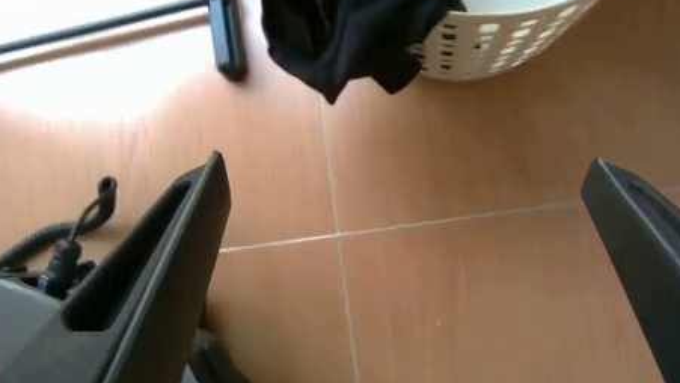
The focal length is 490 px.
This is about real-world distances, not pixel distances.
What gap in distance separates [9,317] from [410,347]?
47.3cm

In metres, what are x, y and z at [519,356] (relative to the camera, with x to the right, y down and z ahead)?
(0.246, 0.226, 0.651)

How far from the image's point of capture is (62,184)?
31.34 inches

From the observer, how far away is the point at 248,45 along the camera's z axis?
0.747 meters

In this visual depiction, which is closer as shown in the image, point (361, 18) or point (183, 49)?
point (361, 18)

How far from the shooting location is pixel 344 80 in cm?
45.1

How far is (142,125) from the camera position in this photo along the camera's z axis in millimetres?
774

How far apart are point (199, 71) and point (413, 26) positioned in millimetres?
466

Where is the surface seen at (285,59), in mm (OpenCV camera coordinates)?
(-53, -132, 494)

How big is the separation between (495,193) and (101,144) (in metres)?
0.603

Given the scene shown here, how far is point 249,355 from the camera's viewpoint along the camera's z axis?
0.721 meters

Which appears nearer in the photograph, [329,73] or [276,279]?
[329,73]

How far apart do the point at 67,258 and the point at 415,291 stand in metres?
0.432

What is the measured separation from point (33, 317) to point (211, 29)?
0.445 metres

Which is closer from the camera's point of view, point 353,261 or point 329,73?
point 329,73

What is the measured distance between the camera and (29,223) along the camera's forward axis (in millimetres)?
804

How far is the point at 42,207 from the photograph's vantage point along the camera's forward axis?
0.801m

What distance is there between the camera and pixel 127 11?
0.788 m

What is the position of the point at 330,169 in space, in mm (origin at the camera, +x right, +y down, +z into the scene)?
(-12, -32, 715)

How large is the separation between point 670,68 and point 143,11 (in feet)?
2.509

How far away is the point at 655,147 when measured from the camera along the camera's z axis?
0.634 m
